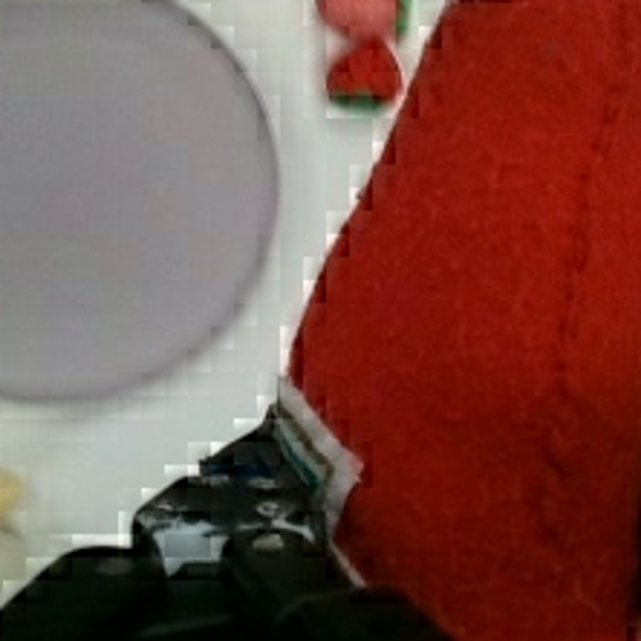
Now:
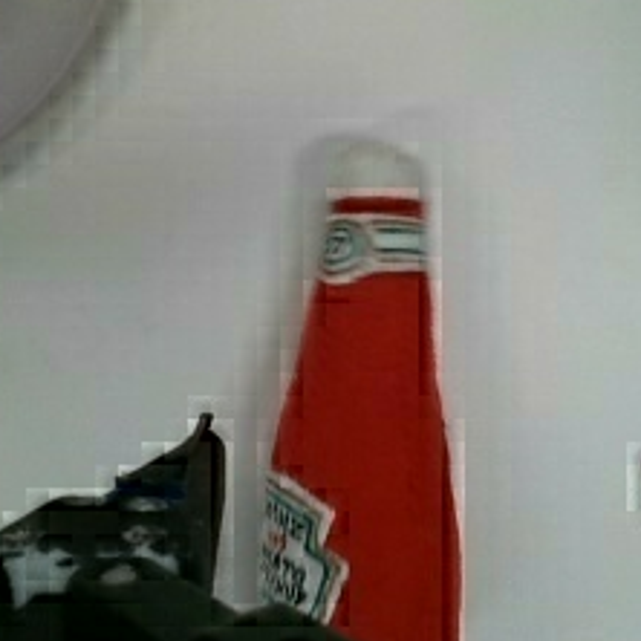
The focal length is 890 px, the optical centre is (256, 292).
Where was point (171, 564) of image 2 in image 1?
on the gripper
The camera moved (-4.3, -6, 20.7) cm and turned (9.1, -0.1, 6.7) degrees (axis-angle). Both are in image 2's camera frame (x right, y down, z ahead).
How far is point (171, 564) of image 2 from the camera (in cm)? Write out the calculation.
In image 1: it moves with the camera, so can't triangulate
Depth ~ 10.9 cm
